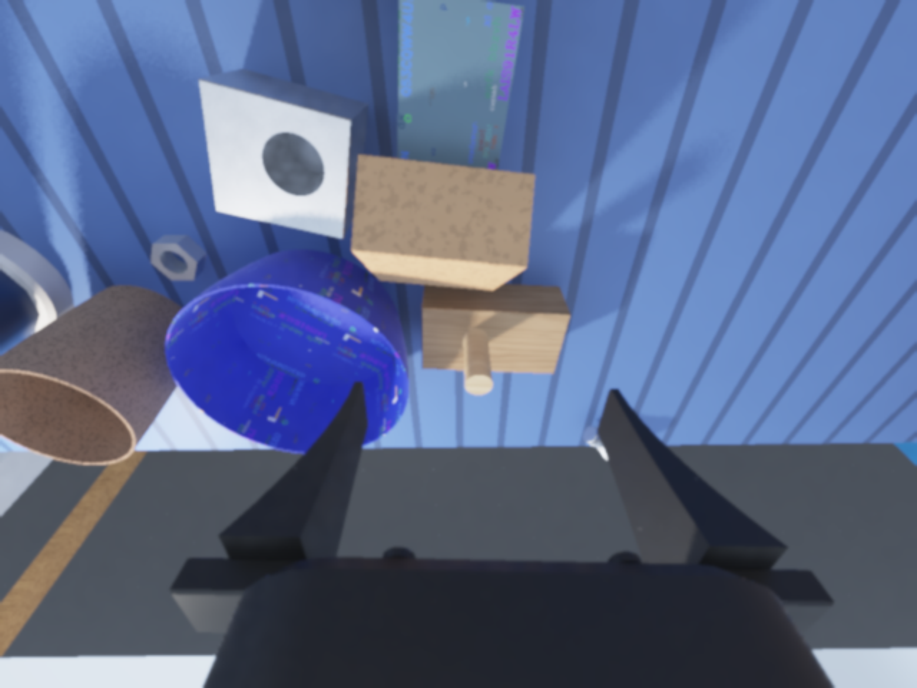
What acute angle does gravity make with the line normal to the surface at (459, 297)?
90 deg.
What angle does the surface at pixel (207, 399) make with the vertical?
6 deg.
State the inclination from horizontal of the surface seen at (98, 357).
88 deg.
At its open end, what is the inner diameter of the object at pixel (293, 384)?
6 in.
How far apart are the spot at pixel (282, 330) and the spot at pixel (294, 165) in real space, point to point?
5 in.
